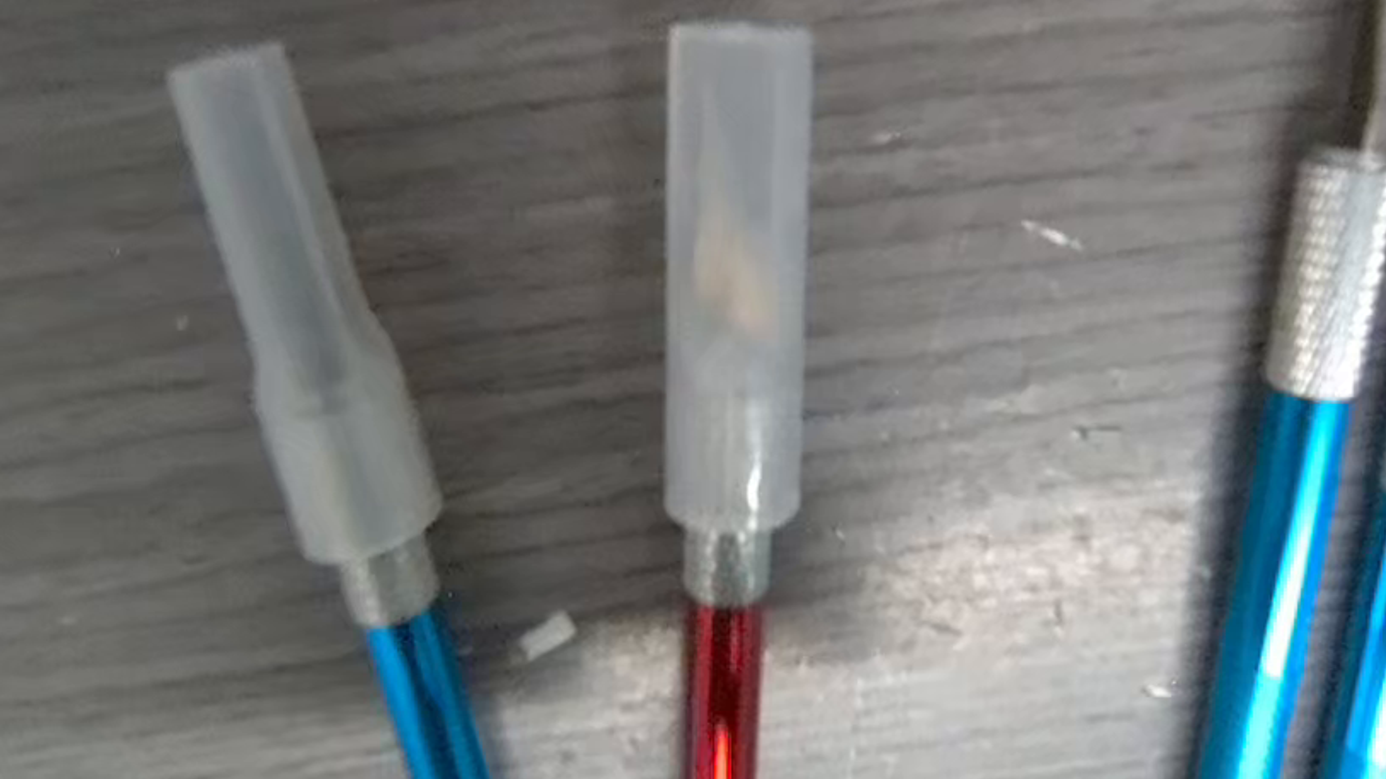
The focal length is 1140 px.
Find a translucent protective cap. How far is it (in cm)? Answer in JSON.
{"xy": [324, 365], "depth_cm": 9.3}
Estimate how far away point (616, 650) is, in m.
0.114
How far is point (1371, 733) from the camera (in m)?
0.116
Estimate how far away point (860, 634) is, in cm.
11.5
